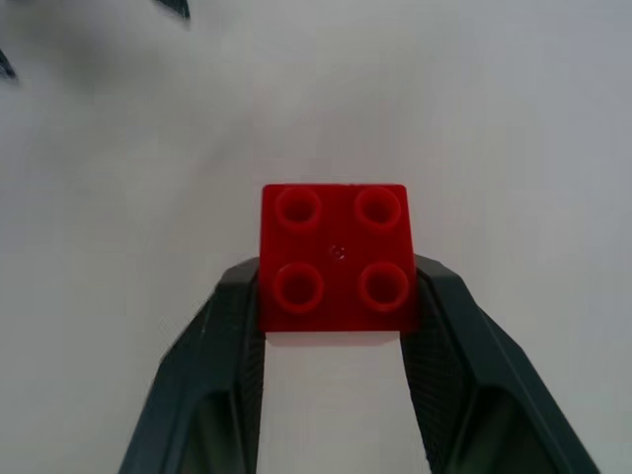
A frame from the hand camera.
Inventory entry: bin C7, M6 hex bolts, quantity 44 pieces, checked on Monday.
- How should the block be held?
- Grip it evenly by two opposite sides.
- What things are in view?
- A red block with four round hollows, dark gripper fingers, a pale surface, and small dark bits at the upper left.
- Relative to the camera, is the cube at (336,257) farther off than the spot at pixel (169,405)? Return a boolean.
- true
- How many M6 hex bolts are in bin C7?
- Bin C7 holds 44 M6 hex bolts.
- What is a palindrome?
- A palindrome is a word or phrase that reads the same forwards and backwards, such as "level".
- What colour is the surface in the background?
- Light grey.
